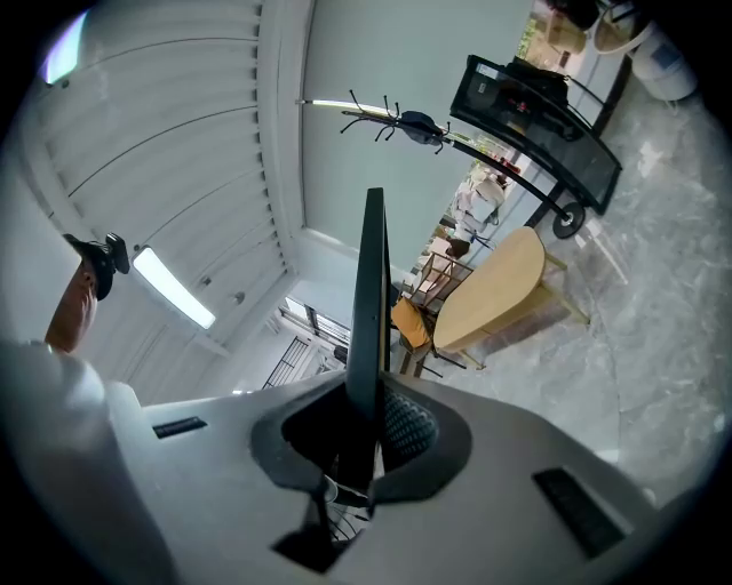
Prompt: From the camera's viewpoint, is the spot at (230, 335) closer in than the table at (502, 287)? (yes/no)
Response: no

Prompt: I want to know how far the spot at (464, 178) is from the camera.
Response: It's roughly 1.31 m from the lens.

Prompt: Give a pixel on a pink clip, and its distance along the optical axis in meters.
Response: I don't see a pink clip.

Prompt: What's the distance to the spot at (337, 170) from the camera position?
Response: 1.73 m or so.

